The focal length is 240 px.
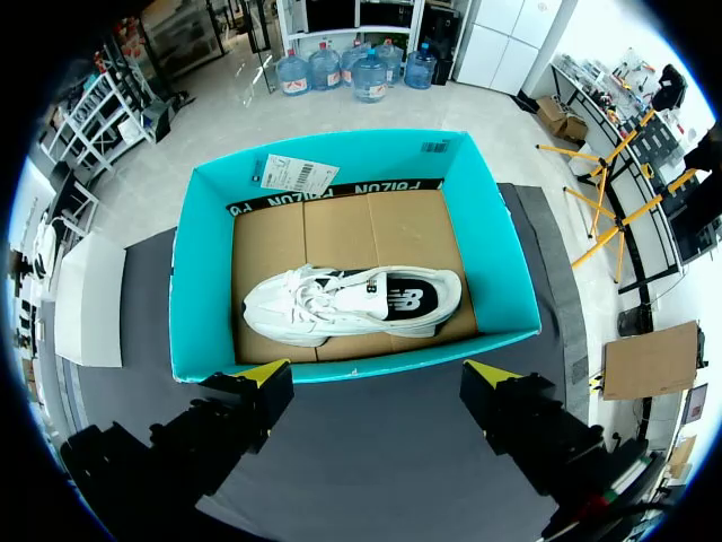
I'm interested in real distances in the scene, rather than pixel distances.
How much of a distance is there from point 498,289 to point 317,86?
2.291m

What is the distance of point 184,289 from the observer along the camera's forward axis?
21.6 cm

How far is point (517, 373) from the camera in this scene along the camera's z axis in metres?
0.338

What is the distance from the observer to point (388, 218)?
0.395 metres

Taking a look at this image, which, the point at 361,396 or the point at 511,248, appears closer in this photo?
the point at 511,248

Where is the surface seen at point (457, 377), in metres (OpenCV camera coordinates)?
(0.124, 0.156, 0.334)

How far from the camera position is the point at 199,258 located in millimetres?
256

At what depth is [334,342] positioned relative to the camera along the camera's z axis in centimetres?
33.2

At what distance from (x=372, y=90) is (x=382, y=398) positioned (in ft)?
6.666

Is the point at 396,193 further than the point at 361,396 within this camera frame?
Yes

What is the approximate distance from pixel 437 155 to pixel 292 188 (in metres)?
0.233

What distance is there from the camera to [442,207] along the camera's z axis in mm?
406

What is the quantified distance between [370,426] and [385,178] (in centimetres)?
39.2

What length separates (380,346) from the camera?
0.333 meters

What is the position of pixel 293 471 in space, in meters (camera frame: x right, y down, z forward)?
(-0.138, 0.317, 0.274)

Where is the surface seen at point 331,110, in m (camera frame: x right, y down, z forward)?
(-0.376, -1.349, 1.535)

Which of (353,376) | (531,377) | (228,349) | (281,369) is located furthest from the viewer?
(228,349)

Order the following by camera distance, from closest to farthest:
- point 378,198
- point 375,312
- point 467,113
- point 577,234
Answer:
point 375,312, point 378,198, point 577,234, point 467,113

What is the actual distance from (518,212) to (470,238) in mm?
200

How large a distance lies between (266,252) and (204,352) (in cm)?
19.4

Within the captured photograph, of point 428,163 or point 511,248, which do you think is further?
point 428,163

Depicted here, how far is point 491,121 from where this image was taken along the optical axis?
64.88 inches

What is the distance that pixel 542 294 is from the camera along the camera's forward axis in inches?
15.03
